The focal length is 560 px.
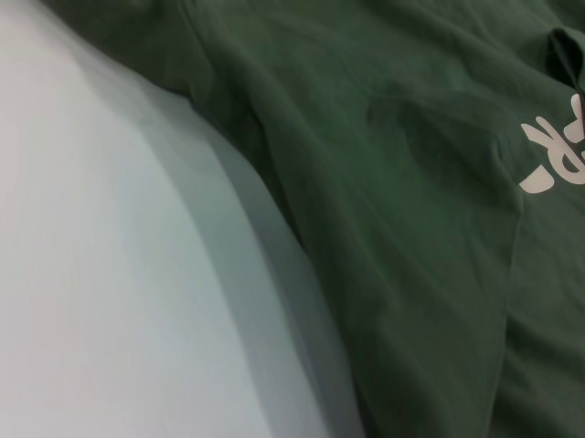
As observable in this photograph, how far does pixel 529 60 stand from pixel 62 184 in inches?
12.52

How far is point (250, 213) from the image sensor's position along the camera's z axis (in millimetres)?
222

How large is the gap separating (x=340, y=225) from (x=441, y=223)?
54mm

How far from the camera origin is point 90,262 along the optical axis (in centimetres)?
18.5

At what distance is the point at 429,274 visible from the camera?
21.5 cm

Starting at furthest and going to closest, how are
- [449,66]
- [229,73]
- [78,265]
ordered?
1. [449,66]
2. [229,73]
3. [78,265]

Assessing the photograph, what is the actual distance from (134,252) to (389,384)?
0.321 ft

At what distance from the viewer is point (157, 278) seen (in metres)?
0.191

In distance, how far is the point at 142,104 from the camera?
0.230 meters

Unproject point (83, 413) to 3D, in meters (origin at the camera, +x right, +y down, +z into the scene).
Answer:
(-0.058, 0.055, 0.160)

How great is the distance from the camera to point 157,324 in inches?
7.20

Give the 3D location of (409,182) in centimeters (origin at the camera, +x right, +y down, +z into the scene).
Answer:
(5.5, -1.8, 25.0)

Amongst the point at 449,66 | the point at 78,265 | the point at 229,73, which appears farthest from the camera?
the point at 449,66

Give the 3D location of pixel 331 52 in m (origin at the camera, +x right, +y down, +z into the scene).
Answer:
(0.023, -0.089, 0.293)

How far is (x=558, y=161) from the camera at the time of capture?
0.330 m

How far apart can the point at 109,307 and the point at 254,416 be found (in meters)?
0.058

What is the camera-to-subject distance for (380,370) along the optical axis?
0.625 ft

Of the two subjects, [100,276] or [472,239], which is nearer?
[100,276]

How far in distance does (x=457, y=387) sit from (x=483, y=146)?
0.367 feet

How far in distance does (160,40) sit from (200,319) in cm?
12.0

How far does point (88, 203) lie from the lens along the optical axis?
19.6cm

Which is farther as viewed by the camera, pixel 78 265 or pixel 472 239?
pixel 472 239

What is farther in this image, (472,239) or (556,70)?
(556,70)
